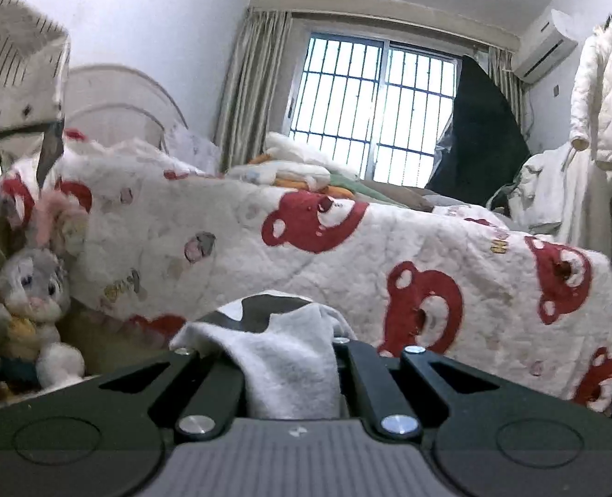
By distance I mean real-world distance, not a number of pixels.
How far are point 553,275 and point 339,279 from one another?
534mm

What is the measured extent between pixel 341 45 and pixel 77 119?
2.490 meters

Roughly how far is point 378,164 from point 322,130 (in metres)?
0.540

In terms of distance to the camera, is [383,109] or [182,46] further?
[383,109]

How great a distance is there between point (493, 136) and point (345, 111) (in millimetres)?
1257

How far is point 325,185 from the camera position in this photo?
0.893 meters

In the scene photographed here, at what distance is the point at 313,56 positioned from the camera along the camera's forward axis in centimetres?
277.1

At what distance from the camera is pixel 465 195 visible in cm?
197.9

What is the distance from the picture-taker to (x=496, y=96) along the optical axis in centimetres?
209.2

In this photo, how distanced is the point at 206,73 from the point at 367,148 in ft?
4.593

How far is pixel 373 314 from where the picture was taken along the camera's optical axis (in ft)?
2.273

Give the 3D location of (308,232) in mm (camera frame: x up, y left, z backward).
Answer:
(35, -5, -739)

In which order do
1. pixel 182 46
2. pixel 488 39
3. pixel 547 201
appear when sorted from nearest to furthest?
pixel 547 201
pixel 182 46
pixel 488 39

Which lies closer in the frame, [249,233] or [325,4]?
[249,233]

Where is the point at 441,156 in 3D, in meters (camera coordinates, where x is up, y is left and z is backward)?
(0.626, -0.926, -2.159)

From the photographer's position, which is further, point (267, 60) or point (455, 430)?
point (267, 60)

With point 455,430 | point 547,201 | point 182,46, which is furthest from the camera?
point 182,46

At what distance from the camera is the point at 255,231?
744 mm

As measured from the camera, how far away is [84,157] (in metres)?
0.855

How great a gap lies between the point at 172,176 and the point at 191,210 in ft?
0.415

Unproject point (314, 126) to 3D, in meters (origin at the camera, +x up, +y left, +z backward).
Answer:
(1.021, -0.075, -2.754)

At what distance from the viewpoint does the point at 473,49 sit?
2449mm

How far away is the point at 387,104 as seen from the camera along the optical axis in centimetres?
270.7
